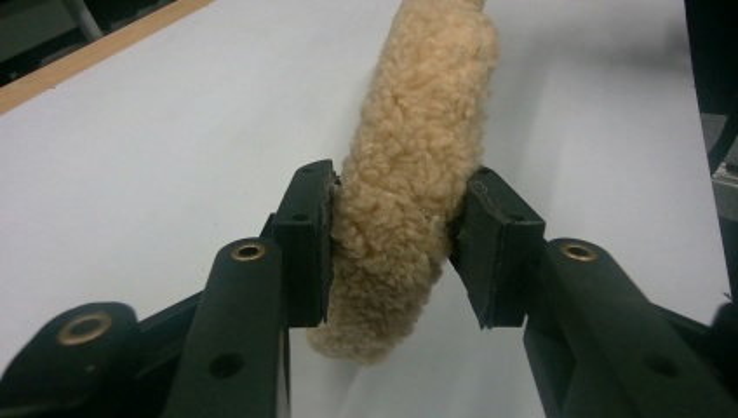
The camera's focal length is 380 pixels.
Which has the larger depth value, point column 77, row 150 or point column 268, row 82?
point column 268, row 82
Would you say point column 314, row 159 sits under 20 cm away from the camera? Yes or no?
no
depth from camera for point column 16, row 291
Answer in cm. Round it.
20 cm
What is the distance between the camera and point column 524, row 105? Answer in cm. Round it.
29 cm
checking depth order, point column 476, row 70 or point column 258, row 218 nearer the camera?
point column 476, row 70
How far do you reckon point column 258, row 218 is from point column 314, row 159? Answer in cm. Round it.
6 cm
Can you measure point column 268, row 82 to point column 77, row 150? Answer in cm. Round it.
15 cm
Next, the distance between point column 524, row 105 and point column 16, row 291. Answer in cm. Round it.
34 cm
